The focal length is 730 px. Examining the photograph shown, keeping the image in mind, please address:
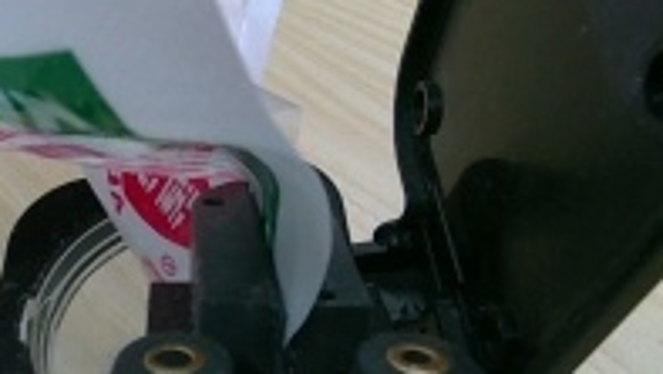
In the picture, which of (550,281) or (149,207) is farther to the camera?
(149,207)

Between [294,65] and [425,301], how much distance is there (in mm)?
203

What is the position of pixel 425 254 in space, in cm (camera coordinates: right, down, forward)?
(1.5, 1.1, 12.7)

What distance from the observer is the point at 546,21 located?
10.1 centimetres

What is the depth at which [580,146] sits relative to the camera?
93mm

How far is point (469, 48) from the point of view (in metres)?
0.13

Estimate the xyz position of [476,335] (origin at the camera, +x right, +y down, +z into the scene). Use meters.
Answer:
(0.017, 0.019, 0.096)

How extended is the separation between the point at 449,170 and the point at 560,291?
1.68 inches

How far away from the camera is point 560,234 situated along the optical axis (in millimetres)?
98

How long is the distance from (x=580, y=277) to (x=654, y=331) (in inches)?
5.90

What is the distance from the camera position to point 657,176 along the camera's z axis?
0.08m

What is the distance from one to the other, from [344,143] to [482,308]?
0.19 metres

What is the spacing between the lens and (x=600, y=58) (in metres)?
0.09

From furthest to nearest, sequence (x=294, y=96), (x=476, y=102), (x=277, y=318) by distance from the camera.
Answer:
(x=294, y=96) > (x=476, y=102) > (x=277, y=318)

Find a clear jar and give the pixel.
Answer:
(68, 301)

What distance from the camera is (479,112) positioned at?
12.3cm

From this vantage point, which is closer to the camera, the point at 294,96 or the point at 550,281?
the point at 550,281

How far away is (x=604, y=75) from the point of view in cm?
8.8
